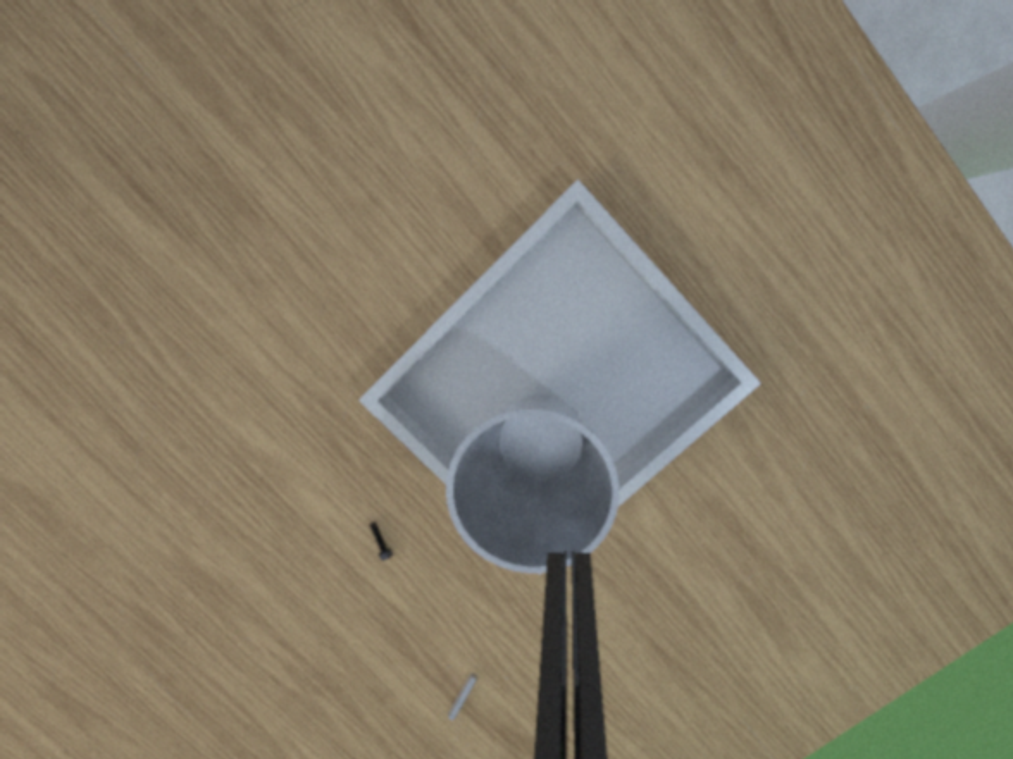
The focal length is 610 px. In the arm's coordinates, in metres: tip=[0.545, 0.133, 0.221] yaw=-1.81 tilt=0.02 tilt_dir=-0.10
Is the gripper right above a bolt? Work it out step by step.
Bolt: at (381, 543)
Spot straight below the gripper: (569, 423)
Offset right in the picture ≈ -0.112 m
Offset up in the picture ≈ -0.092 m
Picture right, in the arm's axes = (cos(yaw), sin(yaw)) = (cos(-1.81), sin(-1.81)) = (-0.237, -0.972)
Picture up, in the arm's axes = (-sin(yaw), cos(yaw)) = (0.972, -0.237)
Move = offset right * picture right + offset up * picture up = -0.112 * (-0.237, -0.972) + (-0.092) * (0.972, -0.237) = (-0.063, 0.131) m
Goal = tip + move = (0.545, 0.133) + (-0.063, 0.131) = (0.482, 0.264) m
Distance to move = sqrt((-0.063)^2 + 0.131^2) = 0.145 m
Lined up (within 0.02 m)? 0.145 >= 0.02, so no
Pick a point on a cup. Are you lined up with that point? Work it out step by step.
Cup: at (533, 486)
Spot straight below the gripper: (569, 423)
Offset right in the picture ≈ -0.021 m
Offset up in the picture ≈ -0.053 m
Picture right, in the arm's axes = (cos(yaw), sin(yaw)) = (cos(-1.81), sin(-1.81)) = (-0.237, -0.972)
Picture up, in the arm's axes = (-sin(yaw), cos(yaw)) = (0.972, -0.237)
Move = offset right * picture right + offset up * picture up = -0.021 * (-0.237, -0.972) + (-0.053) * (0.972, -0.237) = (-0.047, 0.033) m
Goal = tip + move = (0.545, 0.133) + (-0.047, 0.033) = (0.498, 0.166) m
Distance to move = sqrt((-0.047)^2 + 0.033^2) = 0.057 m
Lined up (within 0.02 m)? 0.057 >= 0.02, so no
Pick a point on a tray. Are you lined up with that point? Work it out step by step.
Tray: at (567, 350)
Spot straight below the gripper: (569, 423)
Offset right in the picture ≈ -0.001 m
Offset up in the picture ≈ 0.022 m
Picture right, in the arm's axes = (cos(yaw), sin(yaw)) = (cos(-1.81), sin(-1.81)) = (-0.237, -0.972)
Picture up, in the arm's axes = (-sin(yaw), cos(yaw)) = (0.972, -0.237)
Move = offset right * picture right + offset up * picture up = -0.001 * (-0.237, -0.972) + 0.022 * (0.972, -0.237) = (0.022, -0.004) m
Goal = tip + move = (0.545, 0.133) + (0.022, -0.004) = (0.567, 0.129) m
Distance to move = sqrt(0.022^2 + (-0.004)^2) = 0.022 m
Lined up (within 0.02 m)? 0.022 >= 0.02, so no
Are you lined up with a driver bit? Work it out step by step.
Driver bit: at (462, 696)
Spot straight below the gripper: (569, 423)
Offset right in the picture ≈ -0.068 m
Offset up in the picture ≈ -0.197 m
Picture right, in the arm's axes = (cos(yaw), sin(yaw)) = (cos(-1.81), sin(-1.81)) = (-0.237, -0.972)
Picture up, in the arm's axes = (-sin(yaw), cos(yaw)) = (0.972, -0.237)
Move = offset right * picture right + offset up * picture up = -0.068 * (-0.237, -0.972) + (-0.197) * (0.972, -0.237) = (-0.175, 0.113) m
Goal = tip + move = (0.545, 0.133) + (-0.175, 0.113) = (0.370, 0.246) m
Distance to move = sqrt((-0.175)^2 + 0.113^2) = 0.208 m
Lined up (within 0.02 m)? 0.208 >= 0.02, so no
